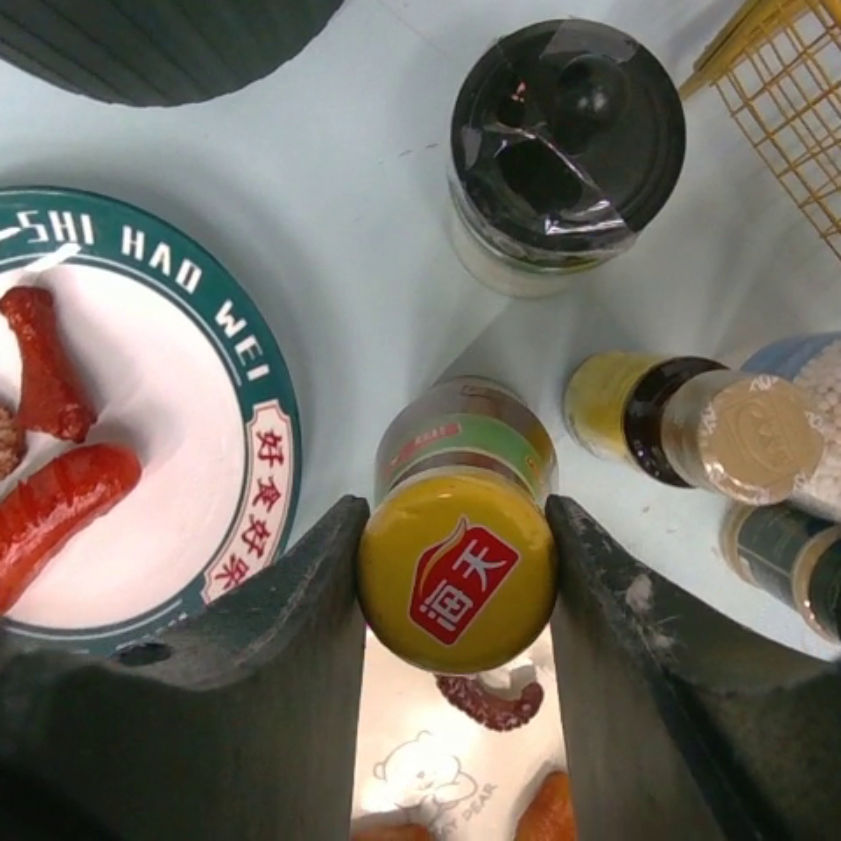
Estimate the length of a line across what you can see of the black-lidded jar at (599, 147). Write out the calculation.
Actual size ≈ 6.1 cm
Endpoints: (451, 147), (684, 147)
Size in pixels = 684 − 451 = 233 px
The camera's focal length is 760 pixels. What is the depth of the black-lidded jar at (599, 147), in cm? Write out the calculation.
Depth = focal length × actual size / size in pixels = 760 × 6.1 / 233 = 19.9 cm
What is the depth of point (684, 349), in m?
0.31
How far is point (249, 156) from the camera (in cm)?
30.1
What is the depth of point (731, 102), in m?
0.30
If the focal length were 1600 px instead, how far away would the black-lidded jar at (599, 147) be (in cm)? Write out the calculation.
Depth = focal length × actual size / size in pixels = 1600 × 6.1 / 233 = 41.9 cm
